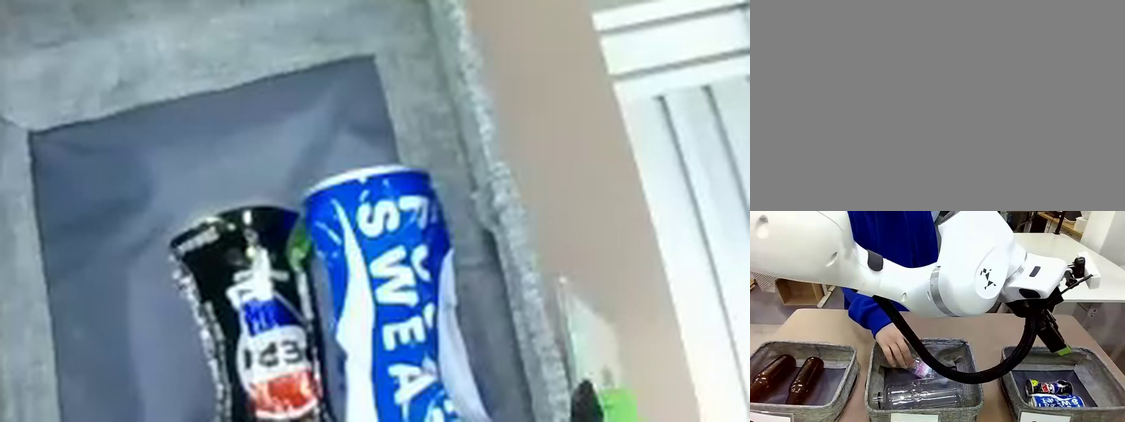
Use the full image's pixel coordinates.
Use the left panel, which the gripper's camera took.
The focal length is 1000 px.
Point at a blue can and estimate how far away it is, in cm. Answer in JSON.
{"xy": [403, 379], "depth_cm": 33.9}
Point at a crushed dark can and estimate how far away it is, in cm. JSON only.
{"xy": [260, 360], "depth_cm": 35.2}
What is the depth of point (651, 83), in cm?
54.9
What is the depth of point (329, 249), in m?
0.369
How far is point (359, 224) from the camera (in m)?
0.362
